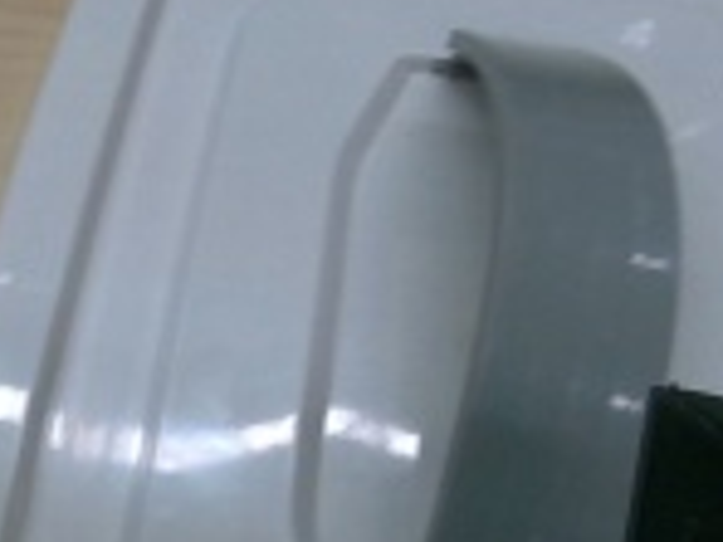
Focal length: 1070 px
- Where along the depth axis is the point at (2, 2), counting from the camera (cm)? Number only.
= 23.6
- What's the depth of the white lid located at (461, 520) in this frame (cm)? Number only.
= 13.9
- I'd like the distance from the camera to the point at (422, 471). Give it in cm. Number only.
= 18.0
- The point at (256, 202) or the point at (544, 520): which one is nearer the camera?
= point at (544, 520)
